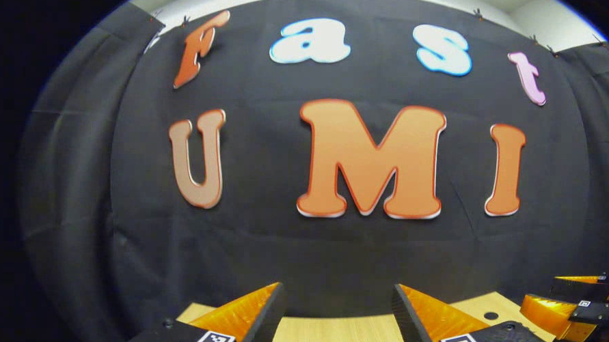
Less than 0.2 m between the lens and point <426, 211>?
No

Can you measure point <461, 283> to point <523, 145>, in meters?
About 0.531 m.

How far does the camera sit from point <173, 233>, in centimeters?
Roughly 55.8 cm.

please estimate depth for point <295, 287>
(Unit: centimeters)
The depth is 49.3 cm.

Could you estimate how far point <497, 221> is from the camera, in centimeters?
About 42.7 cm from the camera.

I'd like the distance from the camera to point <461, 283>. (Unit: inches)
Maybe 17.3 in.

